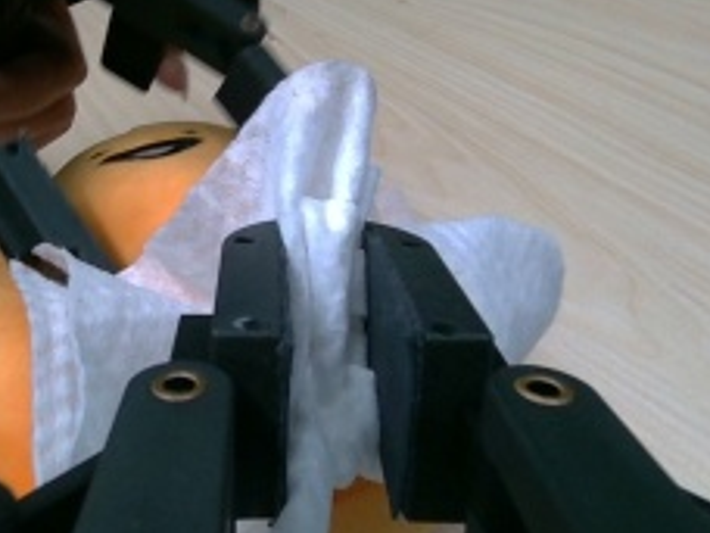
What depth would a depth sensor at the camera report for the white wipe at pixel 297,213, in centimetres?
10.4
How far away from the viewer does the spot at pixel 484,135 sit, in centimetres?
32.0
Judging by depth only, is the plush at pixel 1,353 nearer to the viewer than the spot at pixel 599,356? (yes/no)
Yes.
Find which of the spot at pixel 478,135 and the spot at pixel 238,216 lies farther from the camera.
spot at pixel 478,135
camera to the spot at pixel 658,307 distance pls
In centimetres, please.
24.1
